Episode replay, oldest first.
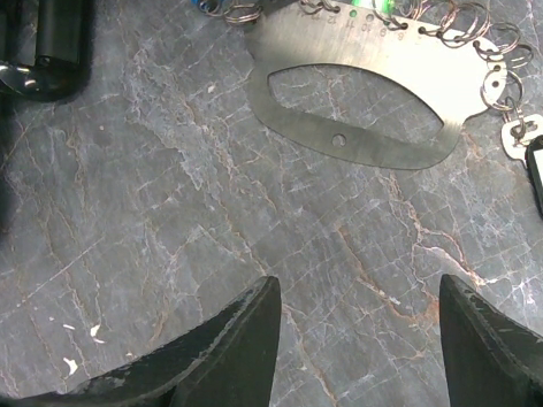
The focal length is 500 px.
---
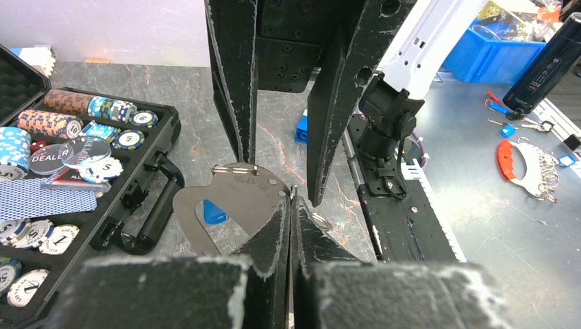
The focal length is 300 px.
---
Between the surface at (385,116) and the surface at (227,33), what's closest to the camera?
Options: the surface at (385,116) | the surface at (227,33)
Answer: the surface at (227,33)
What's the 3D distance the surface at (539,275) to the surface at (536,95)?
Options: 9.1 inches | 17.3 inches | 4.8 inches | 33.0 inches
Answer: 17.3 inches
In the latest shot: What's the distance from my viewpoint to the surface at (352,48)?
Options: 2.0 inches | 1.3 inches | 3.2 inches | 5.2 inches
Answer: 5.2 inches
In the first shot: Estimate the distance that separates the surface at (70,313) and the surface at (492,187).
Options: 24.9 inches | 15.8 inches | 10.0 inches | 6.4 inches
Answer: 10.0 inches
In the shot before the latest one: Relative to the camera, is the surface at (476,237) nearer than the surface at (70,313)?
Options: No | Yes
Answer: Yes
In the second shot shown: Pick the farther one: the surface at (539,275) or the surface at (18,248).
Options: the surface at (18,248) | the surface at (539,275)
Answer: the surface at (539,275)
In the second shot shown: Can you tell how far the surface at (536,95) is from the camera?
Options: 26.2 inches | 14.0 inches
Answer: 26.2 inches
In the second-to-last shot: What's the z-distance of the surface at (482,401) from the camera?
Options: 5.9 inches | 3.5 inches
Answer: 3.5 inches
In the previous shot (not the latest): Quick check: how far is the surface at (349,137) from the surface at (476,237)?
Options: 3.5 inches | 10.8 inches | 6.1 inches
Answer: 3.5 inches
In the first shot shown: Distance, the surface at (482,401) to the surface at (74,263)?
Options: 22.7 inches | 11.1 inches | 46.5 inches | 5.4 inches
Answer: 11.1 inches
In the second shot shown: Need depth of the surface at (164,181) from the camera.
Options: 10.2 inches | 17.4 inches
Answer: 17.4 inches
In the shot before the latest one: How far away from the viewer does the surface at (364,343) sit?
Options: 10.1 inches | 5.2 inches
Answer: 10.1 inches
